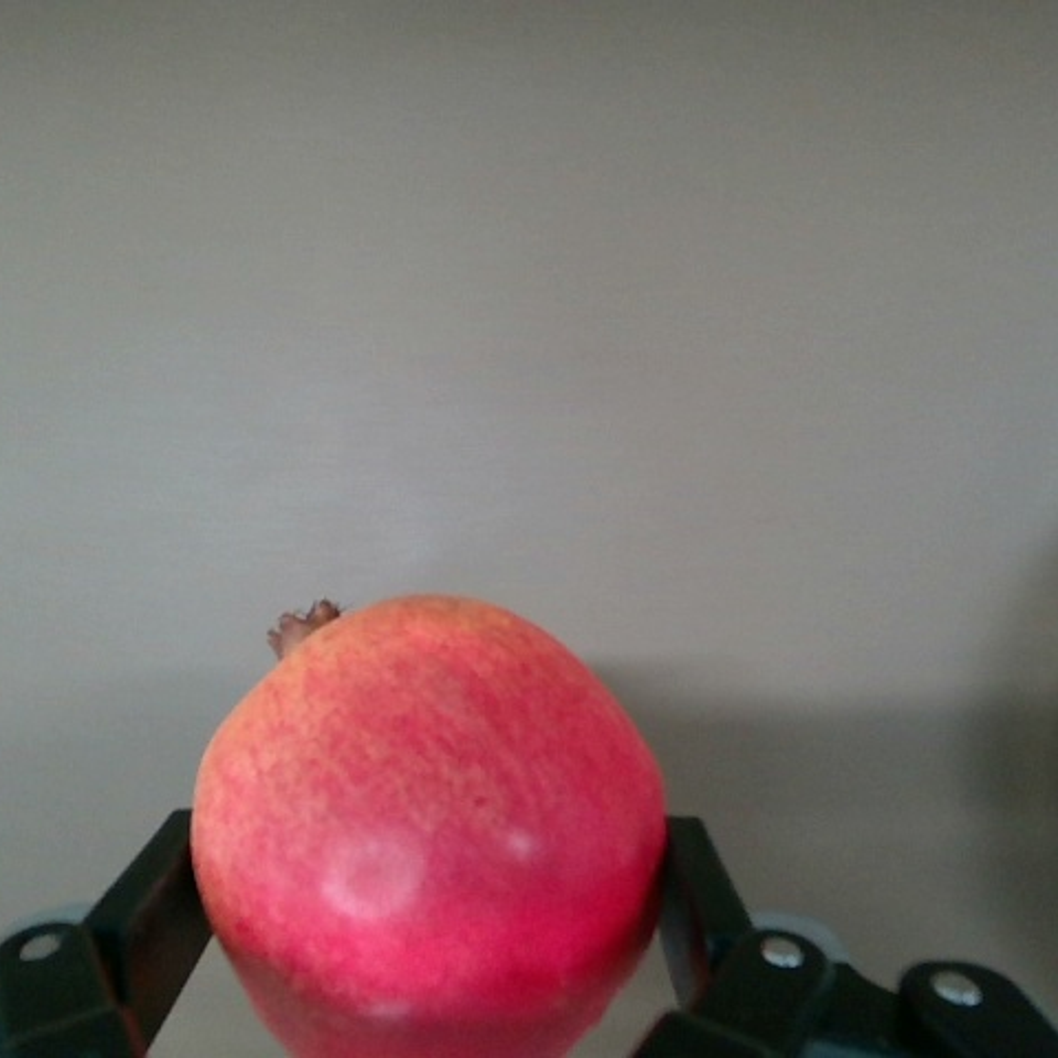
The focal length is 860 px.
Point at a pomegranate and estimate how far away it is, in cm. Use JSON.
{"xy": [430, 827], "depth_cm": 11.8}
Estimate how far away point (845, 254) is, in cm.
27.7
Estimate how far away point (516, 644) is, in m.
0.144
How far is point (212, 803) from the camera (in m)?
0.131
